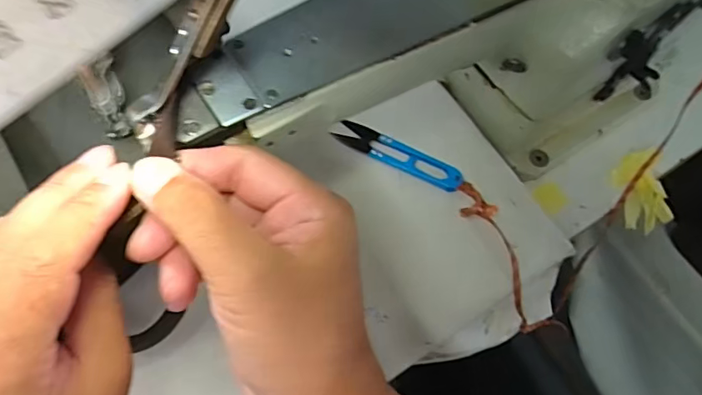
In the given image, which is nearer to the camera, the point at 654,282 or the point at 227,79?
the point at 227,79

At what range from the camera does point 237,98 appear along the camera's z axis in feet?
0.749

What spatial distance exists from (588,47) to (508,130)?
8.8 cm

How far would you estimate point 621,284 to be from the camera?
1.995 ft

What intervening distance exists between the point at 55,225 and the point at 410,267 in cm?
22.0

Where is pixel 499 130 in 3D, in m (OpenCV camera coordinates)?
(0.111, -0.050, 0.373)

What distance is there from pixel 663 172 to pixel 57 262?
419 mm

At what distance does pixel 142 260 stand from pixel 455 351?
0.792 feet

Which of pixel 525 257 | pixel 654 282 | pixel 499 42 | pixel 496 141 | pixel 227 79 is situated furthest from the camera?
pixel 654 282

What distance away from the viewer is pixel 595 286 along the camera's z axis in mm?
652

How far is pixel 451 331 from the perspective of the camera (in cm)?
33.5

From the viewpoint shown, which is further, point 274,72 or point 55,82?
point 274,72

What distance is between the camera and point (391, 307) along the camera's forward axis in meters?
0.329

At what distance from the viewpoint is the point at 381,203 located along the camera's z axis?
35.1 centimetres

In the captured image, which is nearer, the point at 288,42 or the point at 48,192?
the point at 48,192

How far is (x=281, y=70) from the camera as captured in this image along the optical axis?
0.778 feet

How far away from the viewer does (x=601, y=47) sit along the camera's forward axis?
28.9 cm

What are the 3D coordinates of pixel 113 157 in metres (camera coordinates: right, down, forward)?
(-0.097, -0.017, 0.205)

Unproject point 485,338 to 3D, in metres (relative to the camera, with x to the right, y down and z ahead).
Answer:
(0.100, 0.104, 0.371)

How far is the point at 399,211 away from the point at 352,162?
5.1cm

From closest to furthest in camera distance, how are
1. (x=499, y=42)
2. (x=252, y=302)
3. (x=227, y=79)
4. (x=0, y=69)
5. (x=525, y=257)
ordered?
1. (x=0, y=69)
2. (x=252, y=302)
3. (x=227, y=79)
4. (x=499, y=42)
5. (x=525, y=257)

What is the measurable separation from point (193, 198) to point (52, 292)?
5.4 centimetres

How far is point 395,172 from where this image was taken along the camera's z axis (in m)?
0.362
